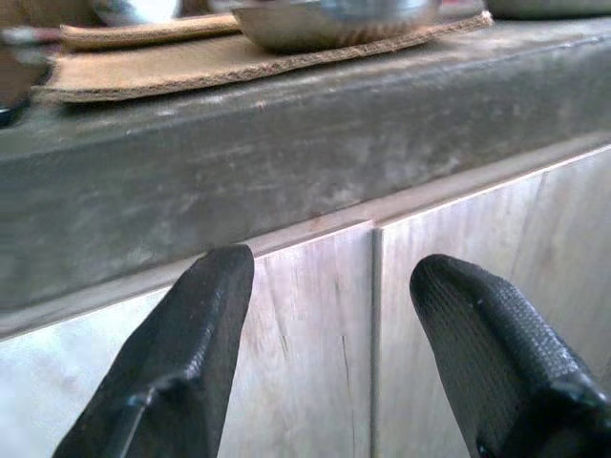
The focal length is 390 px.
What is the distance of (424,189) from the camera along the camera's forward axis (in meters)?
0.26

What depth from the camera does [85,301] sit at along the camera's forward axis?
20.9 cm

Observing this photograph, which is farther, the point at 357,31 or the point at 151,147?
the point at 357,31

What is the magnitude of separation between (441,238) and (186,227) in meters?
0.19

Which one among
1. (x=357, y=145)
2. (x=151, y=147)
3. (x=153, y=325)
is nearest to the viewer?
(x=153, y=325)

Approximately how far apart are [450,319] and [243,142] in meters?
0.14

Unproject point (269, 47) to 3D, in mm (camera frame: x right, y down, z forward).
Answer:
(-26, -123, 259)

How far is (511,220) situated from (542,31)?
143 mm

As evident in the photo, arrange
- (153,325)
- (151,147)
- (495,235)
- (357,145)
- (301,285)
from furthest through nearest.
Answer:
(495,235) > (301,285) > (357,145) > (151,147) > (153,325)

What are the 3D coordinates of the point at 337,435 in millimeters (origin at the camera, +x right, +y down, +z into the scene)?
(29, 207, 397)

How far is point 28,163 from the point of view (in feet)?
0.53

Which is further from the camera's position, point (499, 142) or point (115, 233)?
point (499, 142)

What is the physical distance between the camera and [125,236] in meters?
0.20

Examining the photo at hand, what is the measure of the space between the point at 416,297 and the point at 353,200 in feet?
0.47

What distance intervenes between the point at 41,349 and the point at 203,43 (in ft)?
0.90

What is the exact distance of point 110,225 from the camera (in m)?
0.19

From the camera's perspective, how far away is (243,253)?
3.89 inches

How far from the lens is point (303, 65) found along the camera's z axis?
218mm

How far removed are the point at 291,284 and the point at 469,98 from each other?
161mm

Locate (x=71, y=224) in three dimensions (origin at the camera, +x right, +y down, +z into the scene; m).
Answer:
(-0.111, -0.003, 0.182)

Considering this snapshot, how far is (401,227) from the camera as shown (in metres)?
0.27

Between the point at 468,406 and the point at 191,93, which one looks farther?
the point at 191,93

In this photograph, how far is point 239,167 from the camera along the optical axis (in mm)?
201
